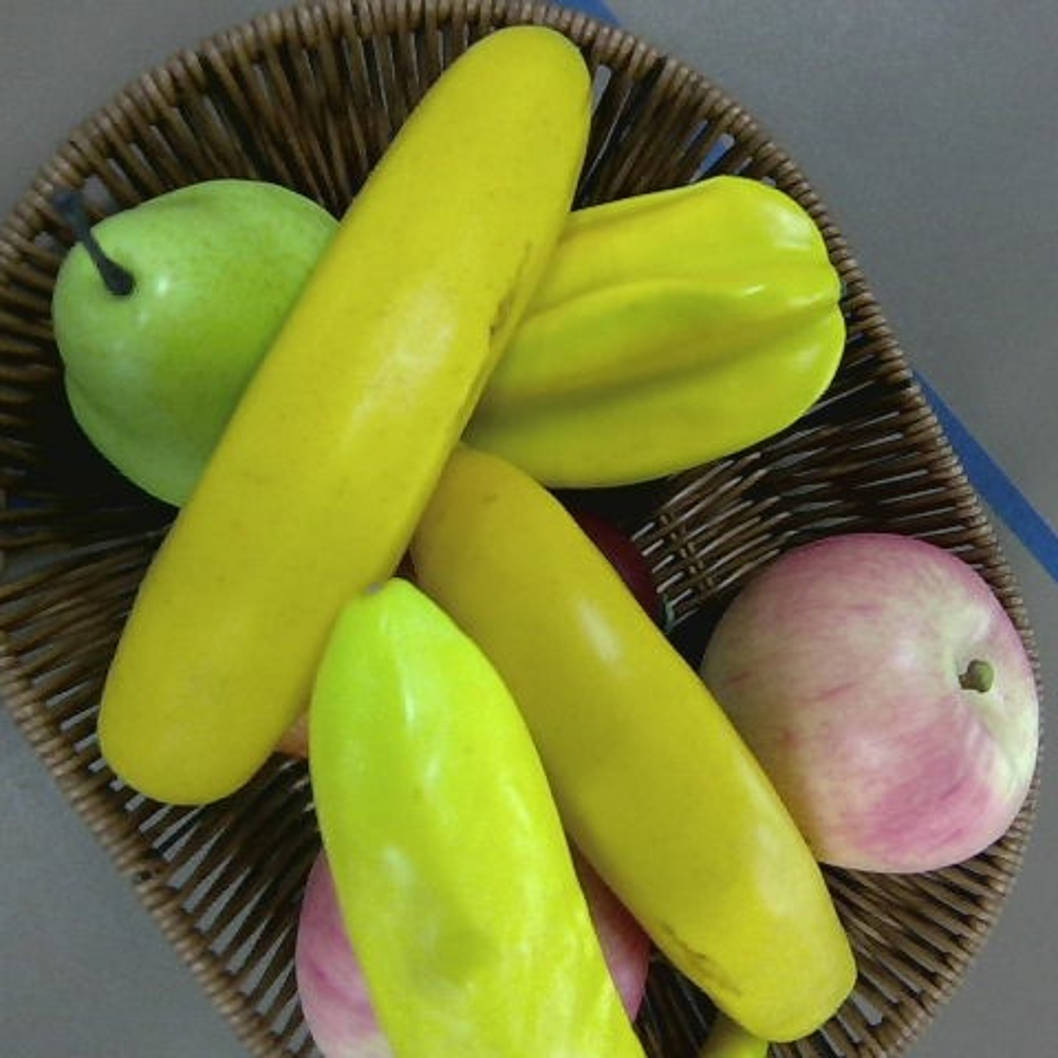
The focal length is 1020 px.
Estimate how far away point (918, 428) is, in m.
0.264
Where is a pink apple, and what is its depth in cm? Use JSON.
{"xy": [873, 706], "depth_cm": 22.1}
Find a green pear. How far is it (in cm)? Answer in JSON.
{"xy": [168, 309], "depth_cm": 18.1}
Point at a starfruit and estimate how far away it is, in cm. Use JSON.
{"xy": [675, 331], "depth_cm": 21.6}
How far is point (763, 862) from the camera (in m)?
0.201
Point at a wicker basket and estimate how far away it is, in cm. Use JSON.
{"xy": [14, 552], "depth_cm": 23.5}
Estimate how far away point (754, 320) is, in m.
0.219
